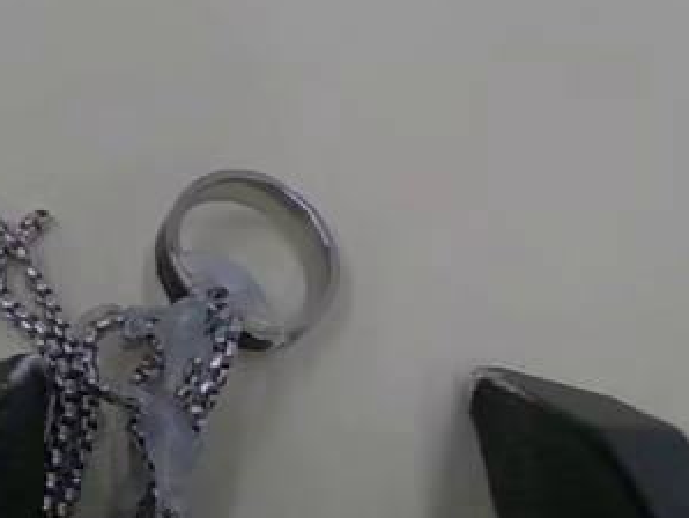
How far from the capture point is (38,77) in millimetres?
117

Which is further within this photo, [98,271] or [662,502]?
[98,271]

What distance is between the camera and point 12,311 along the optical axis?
9.8cm

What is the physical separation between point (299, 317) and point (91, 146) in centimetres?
3.5

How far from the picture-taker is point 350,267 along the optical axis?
0.359 feet

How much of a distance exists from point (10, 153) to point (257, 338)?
4.1 centimetres

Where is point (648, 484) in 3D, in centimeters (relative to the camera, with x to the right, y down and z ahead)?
(2.4, 1.8, 7.7)

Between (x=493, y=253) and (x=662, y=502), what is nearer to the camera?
(x=662, y=502)

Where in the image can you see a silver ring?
(317, 257)

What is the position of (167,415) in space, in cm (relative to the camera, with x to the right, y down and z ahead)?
(-1.7, 1.5, 8.8)

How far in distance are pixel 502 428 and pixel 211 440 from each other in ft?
0.101

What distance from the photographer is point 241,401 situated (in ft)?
0.321

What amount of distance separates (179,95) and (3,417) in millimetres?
53

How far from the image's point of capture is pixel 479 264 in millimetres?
113

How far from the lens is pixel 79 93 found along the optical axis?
0.116 metres

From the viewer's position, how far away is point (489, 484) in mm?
98

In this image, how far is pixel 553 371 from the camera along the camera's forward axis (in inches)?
4.19
